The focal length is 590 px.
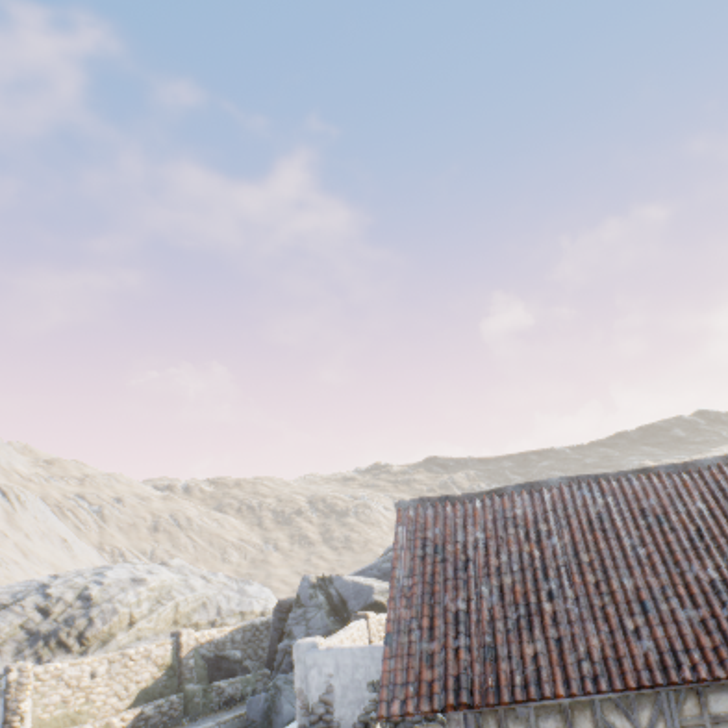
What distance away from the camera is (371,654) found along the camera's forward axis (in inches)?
567

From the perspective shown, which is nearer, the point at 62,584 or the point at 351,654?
the point at 351,654

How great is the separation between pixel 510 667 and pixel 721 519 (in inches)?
175

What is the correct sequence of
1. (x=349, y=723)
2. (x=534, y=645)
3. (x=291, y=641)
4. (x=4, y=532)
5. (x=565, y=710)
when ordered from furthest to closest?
(x=4, y=532) → (x=291, y=641) → (x=349, y=723) → (x=534, y=645) → (x=565, y=710)

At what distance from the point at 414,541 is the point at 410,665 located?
2546mm

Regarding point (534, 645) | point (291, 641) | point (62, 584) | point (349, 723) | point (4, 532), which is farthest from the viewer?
point (4, 532)

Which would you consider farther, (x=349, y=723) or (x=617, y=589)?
(x=349, y=723)

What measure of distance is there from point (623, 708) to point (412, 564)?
4.07 meters

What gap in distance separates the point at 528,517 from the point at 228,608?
27.5m

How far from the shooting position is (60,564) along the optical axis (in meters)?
80.1

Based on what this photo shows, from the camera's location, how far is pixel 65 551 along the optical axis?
85.6m

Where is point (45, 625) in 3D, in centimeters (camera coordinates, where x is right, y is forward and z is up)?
(-1418, 2899, -1218)

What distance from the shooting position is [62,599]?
102ft

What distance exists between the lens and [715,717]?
688cm

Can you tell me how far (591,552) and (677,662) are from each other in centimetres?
219

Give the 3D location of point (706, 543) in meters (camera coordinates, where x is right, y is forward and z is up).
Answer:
(5.57, 8.72, -2.97)

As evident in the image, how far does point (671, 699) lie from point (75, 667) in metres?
21.5

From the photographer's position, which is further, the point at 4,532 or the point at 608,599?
the point at 4,532

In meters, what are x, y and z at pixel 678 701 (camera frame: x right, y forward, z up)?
(4.18, 7.07, -4.51)

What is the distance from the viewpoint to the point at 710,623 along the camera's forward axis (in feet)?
24.7

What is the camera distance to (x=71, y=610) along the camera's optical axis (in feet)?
99.4

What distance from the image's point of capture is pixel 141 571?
36.0 metres

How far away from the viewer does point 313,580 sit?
27179 mm
